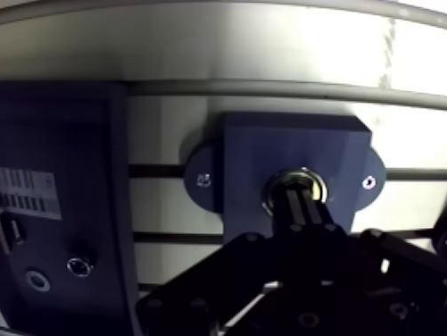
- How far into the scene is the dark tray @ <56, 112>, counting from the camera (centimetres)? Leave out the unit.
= 15.0
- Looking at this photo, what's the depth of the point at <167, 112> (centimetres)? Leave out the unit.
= 18.3
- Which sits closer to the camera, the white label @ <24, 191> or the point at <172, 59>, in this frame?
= point at <172, 59>
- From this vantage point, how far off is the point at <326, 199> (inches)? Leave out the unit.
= 6.9
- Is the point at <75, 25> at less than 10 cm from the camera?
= No.
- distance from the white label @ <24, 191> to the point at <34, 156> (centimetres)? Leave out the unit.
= 3.1
